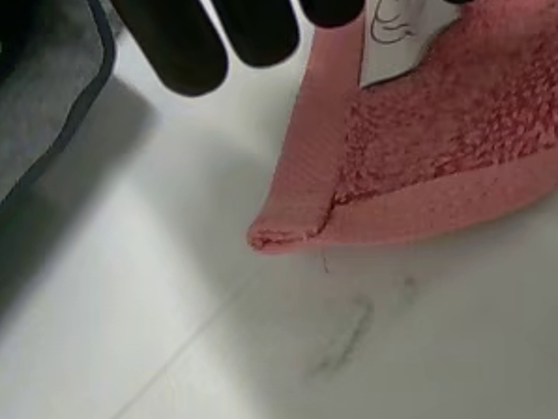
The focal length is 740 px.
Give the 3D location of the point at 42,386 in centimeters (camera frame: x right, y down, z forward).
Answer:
(-5.9, 4.4, 20.6)

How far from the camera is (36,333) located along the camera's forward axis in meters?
0.213

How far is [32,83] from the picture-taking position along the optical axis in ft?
0.687

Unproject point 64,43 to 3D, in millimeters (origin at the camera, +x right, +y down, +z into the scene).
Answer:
(-57, -45, 205)

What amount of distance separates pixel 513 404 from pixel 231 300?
0.241 feet

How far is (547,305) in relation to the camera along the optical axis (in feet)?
0.490

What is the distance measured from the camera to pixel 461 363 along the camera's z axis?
154 millimetres

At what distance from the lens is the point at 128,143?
225mm

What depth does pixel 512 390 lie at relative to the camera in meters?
0.147

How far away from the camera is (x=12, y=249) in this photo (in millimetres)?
230

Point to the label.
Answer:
(407,12)

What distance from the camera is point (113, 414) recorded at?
0.192 meters
